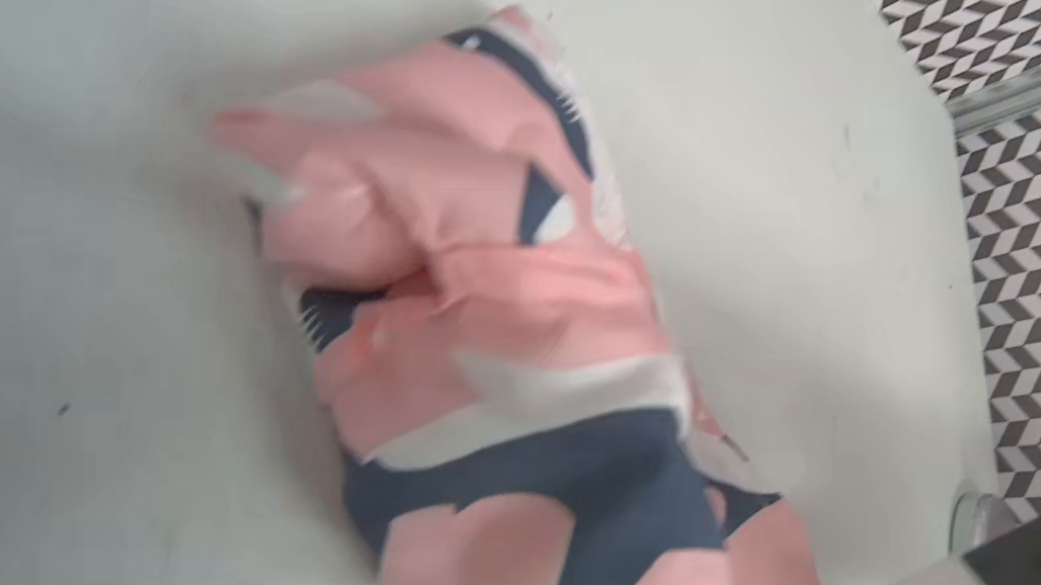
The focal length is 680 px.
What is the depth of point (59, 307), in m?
0.131
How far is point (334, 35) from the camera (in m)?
0.188
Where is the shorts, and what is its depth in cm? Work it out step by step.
Location: (546, 515)
Opposite edges: (378, 566), (699, 399)
Span in the image = sqrt((699 - 378)**2 + (566 - 399)**2) = 362 px
Real span ~ 7.9 cm
Depth = focal length * real span / span in the image = 680 * 7.9 / 362 = 14.8 cm
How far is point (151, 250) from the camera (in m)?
0.144
